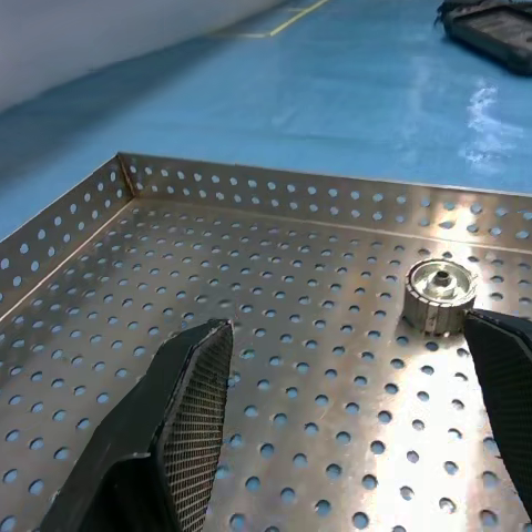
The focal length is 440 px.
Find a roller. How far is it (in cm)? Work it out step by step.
Pixel: (439, 295)
Edges: (433, 334), (446, 259)
Size in pixels = √((446 − 433)² + (334 − 259)²) = 76 px
Actual size ≈ 4.0 cm
Depth = focal length × actual size ÷ size in pixels = 440 × 4.0 ÷ 76 = 23.2 cm
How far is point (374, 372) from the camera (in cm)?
21.1
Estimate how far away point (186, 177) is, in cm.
31.9
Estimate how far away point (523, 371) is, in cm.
7.7
